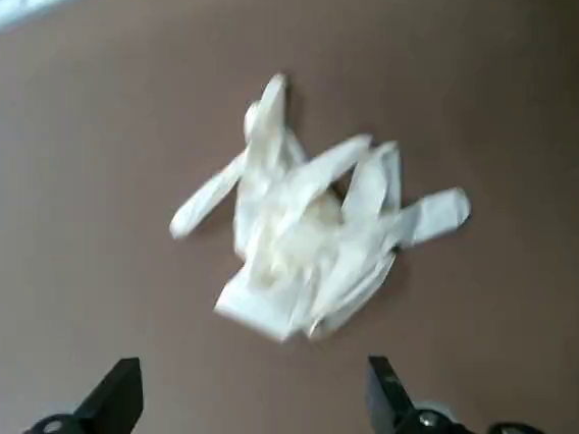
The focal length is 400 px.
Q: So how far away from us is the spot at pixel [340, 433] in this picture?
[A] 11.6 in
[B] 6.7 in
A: [A]
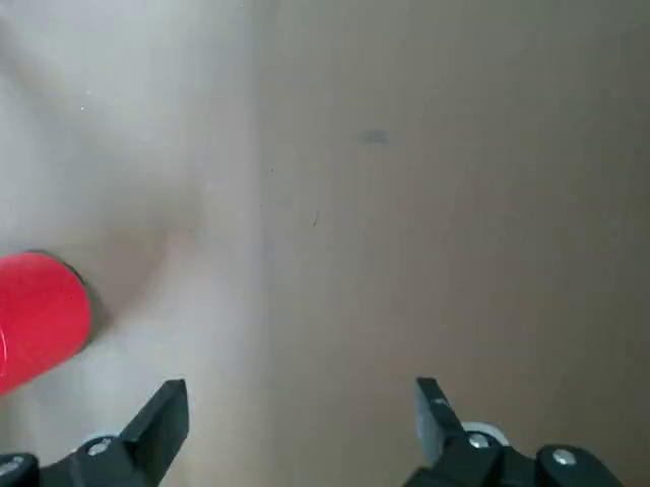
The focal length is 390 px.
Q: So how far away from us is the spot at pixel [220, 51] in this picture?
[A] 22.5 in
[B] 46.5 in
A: [A]
